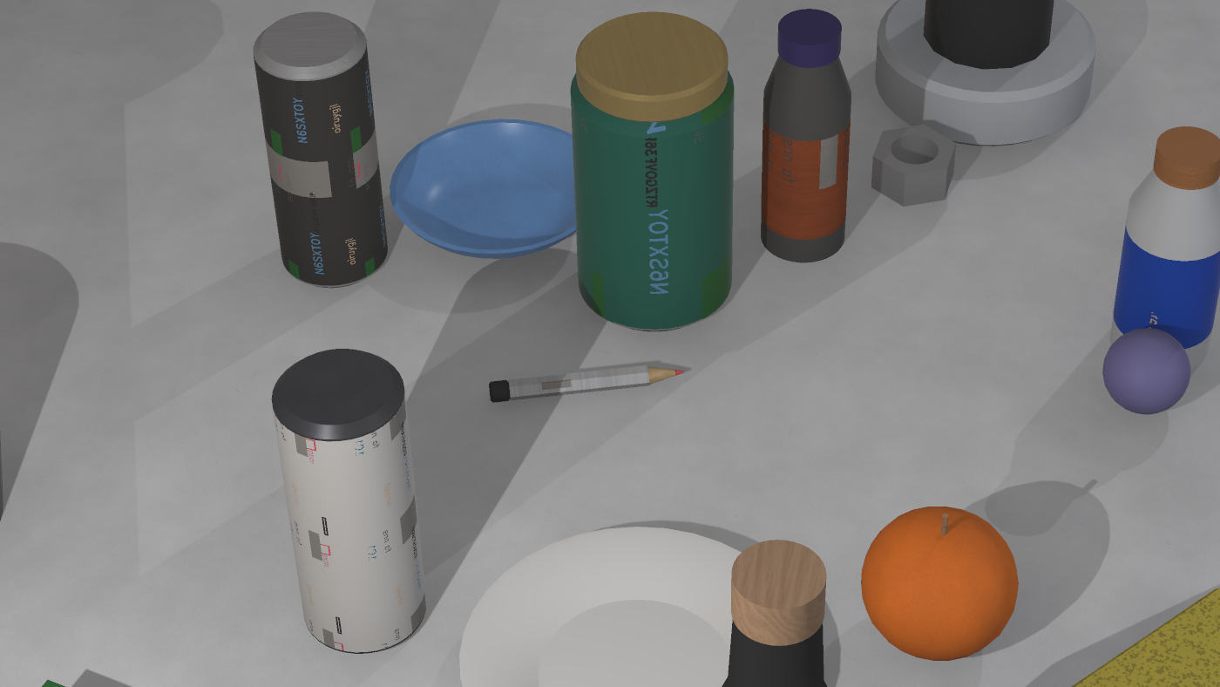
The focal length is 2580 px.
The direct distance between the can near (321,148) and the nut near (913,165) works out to 30 cm.
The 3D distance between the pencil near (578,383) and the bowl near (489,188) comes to 16 cm.
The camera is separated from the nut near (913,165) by 131 cm.
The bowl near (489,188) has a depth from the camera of 133 cm.
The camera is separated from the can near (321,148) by 122 cm.
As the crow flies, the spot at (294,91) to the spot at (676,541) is 28 cm.
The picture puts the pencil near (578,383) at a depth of 121 cm.
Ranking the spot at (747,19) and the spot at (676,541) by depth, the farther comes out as the spot at (747,19).
